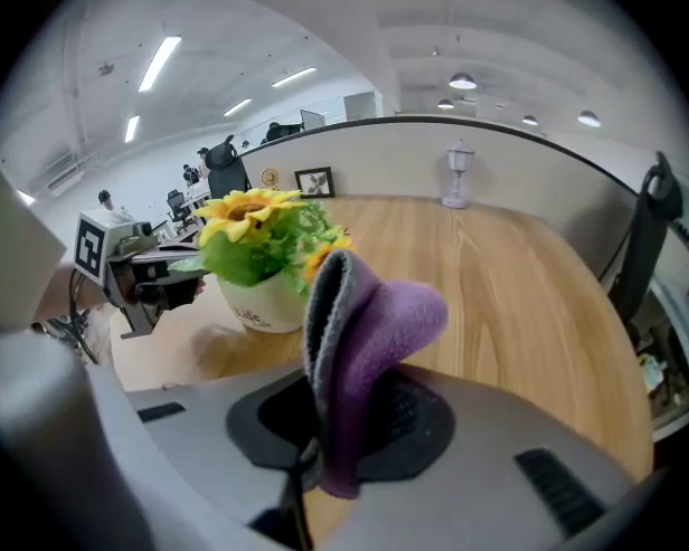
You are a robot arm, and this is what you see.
Operator: Tell me the distance between the camera and the folded purple cloth at 371,326. (Unit: inches) Just the number.
Robot: 2.9
Operator: Tell me the distance between the camera and the white pot at 261,303. (Unit: inches) Just the number.
Robot: 6.4
Operator: Tell me the distance between the camera and the small white lamp at 458,176. (Unit: inches) Just the number.
Robot: 15.1
Operator: Tell me the distance between the camera and the surface at 341,159. (Unit: inches) Just the number.
Robot: 20.4
Operator: Tell me the distance between the camera and the surface at 207,370. (Unit: inches) Just the number.
Robot: 6.4
Operator: Tell me the distance between the camera and the surface at 432,366. (Unit: inches) Just the number.
Robot: 5.8
